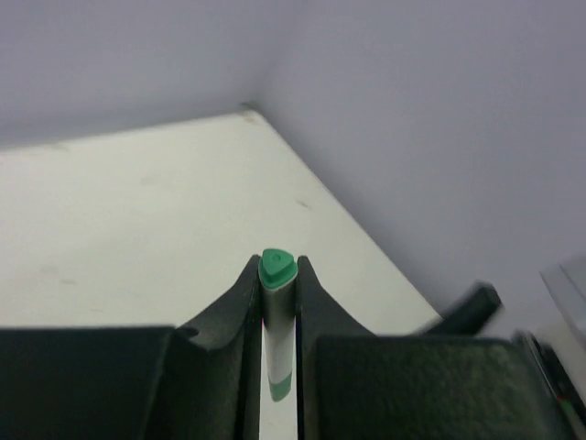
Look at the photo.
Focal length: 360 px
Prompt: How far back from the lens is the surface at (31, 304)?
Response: roughly 0.378m

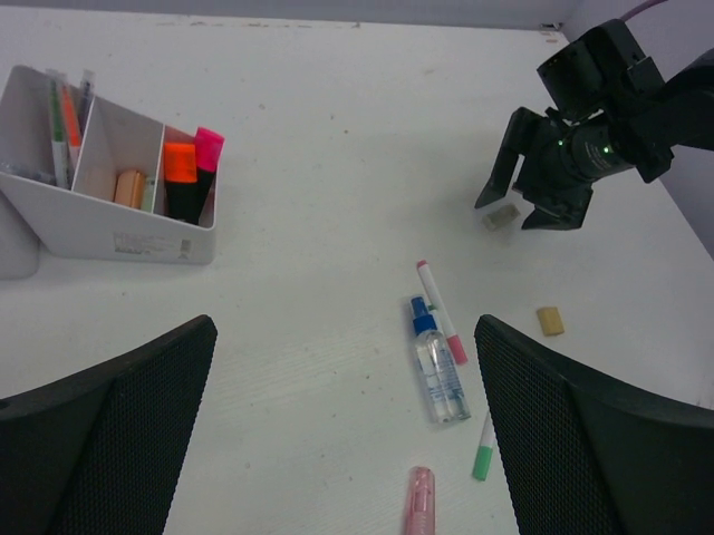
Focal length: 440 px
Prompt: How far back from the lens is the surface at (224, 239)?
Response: roughly 0.447m

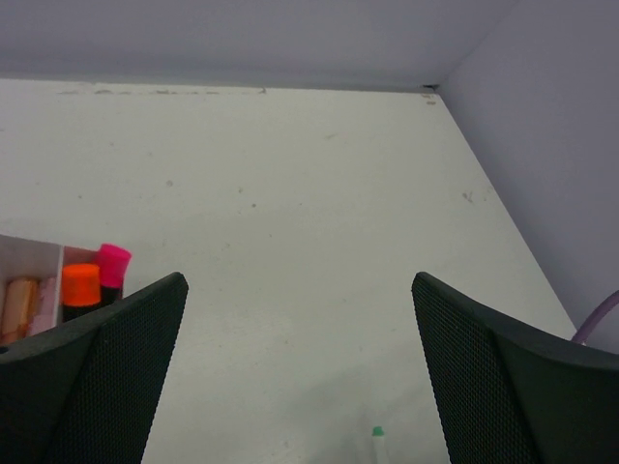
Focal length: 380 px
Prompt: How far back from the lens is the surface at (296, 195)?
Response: roughly 0.543m

